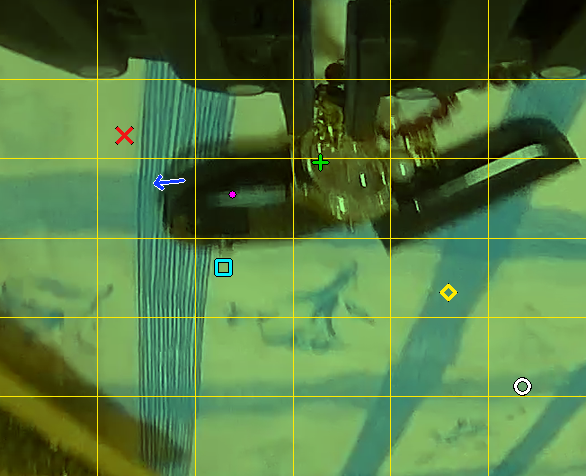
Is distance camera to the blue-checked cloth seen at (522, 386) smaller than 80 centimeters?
Yep
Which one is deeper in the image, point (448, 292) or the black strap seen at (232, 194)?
Point (448, 292)
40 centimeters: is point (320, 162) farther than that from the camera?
Nope
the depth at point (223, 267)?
About 24.9 centimeters
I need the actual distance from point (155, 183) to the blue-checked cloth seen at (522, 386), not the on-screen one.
About 23.0 centimeters
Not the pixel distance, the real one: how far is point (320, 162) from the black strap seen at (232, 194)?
About 3.8 centimeters
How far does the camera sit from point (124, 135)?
About 20.4 centimeters
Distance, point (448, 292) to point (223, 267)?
About 9.6 centimeters
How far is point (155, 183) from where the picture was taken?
About 21.8 centimeters
